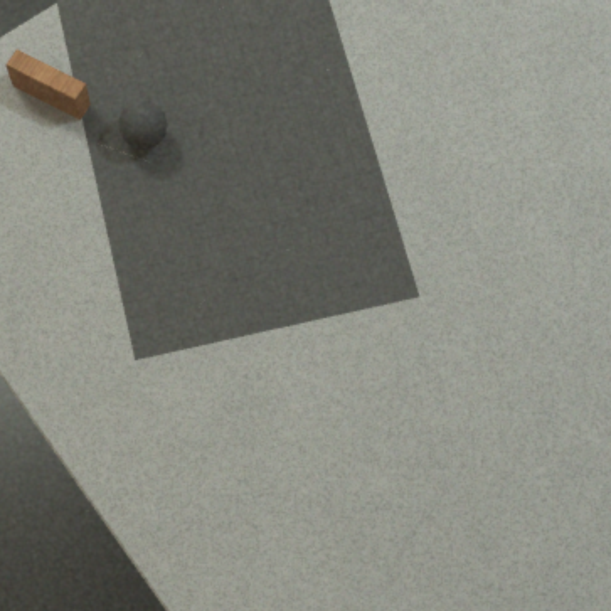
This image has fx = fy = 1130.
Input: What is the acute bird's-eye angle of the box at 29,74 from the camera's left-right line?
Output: ~27°
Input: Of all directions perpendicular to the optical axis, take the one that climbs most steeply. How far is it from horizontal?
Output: ~19°
